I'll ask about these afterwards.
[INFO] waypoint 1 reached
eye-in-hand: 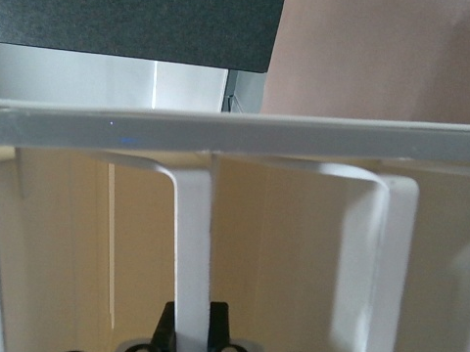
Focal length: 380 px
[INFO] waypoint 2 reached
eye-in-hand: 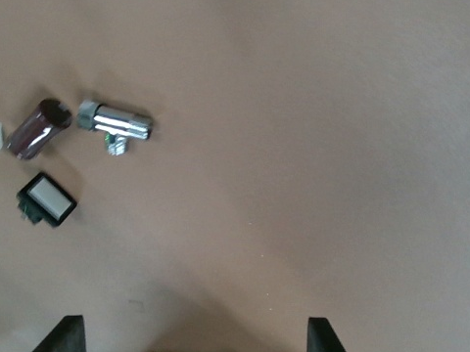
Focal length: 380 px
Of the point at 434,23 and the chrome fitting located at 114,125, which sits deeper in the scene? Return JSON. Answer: {"answer": "chrome fitting located at 114,125"}
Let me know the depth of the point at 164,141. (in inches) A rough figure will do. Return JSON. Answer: {"answer_in": 13}
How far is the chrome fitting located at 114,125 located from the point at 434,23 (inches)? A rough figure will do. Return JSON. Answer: {"answer_in": 9}
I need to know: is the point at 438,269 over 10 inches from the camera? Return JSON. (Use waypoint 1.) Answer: {"answer": false}
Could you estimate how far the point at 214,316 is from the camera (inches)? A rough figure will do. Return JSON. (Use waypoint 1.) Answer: {"answer_in": 6}
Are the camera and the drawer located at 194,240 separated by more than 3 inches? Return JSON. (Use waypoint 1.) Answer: {"answer": true}
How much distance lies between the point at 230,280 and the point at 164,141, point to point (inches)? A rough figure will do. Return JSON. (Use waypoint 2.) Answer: {"answer_in": 7}
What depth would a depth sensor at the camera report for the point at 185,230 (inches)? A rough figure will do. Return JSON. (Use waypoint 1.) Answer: {"answer_in": 5}
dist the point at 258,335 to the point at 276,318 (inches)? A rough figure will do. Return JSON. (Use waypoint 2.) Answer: {"answer_in": 2}
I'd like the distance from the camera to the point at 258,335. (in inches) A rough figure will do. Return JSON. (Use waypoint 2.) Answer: {"answer_in": 18}
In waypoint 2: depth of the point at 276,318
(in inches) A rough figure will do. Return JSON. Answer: {"answer_in": 17}
